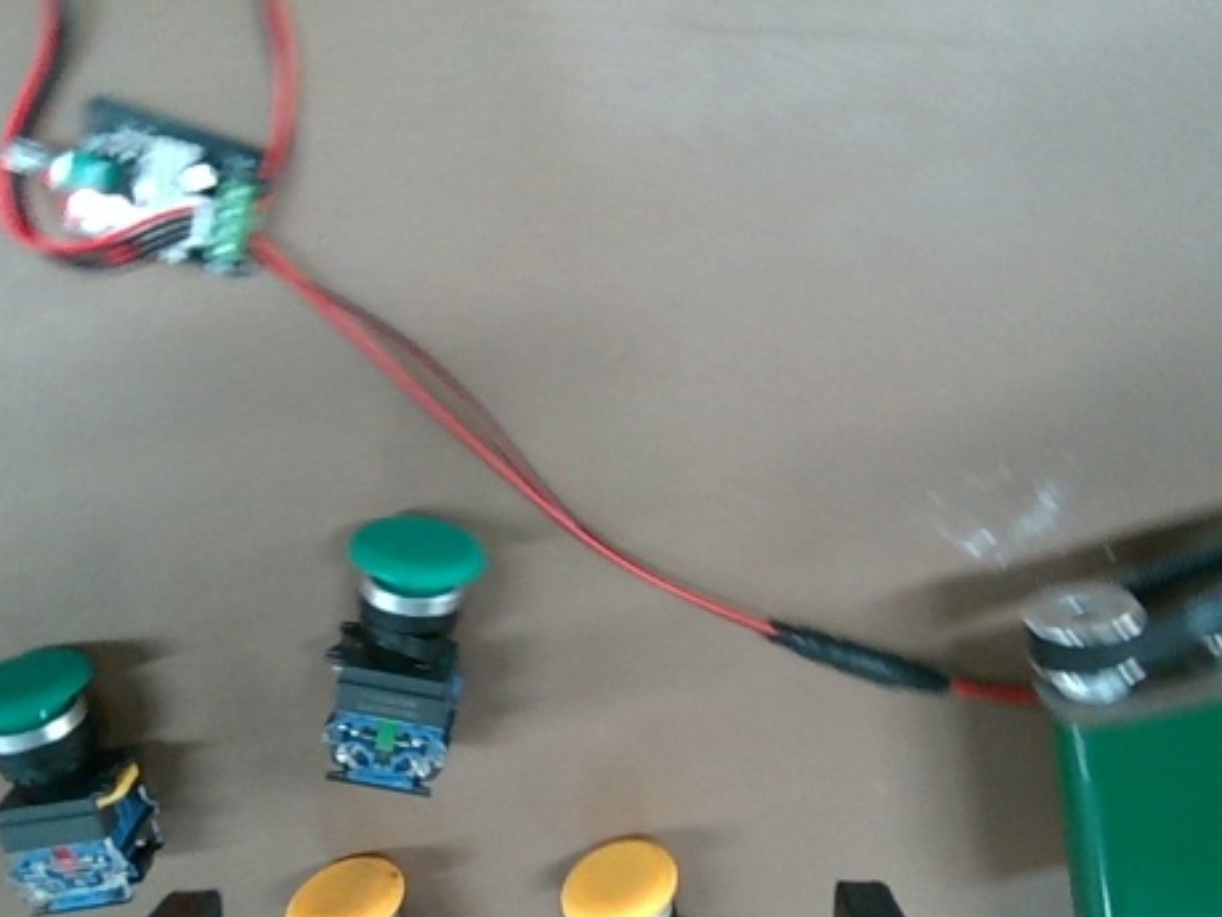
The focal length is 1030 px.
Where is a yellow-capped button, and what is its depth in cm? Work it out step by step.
Location: (625, 881)
Opposite edges: (563, 914), (673, 859)
Apparent span = sqrt((673 - 563)**2 + (914 - 859)**2) = 123 px
True span ~ 3.9 cm
Depth = focal length * true span / apparent span = 1030 * 3.9 / 123 = 32.7 cm
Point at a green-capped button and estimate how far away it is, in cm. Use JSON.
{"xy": [17, 695], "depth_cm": 30.3}
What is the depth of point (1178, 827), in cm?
27.1
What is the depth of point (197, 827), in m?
0.35
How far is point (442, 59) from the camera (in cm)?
27.4
